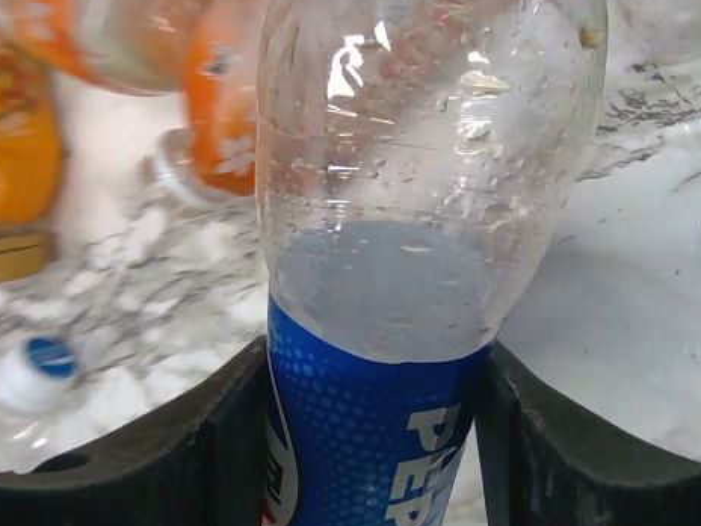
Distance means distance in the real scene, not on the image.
direct distance the point at <222, 508>–the point at <404, 293>: 4.6 centimeters
the point at <420, 357> observed depth: 10.9 centimeters
the point at <466, 62> distance from lens: 10.0 centimeters
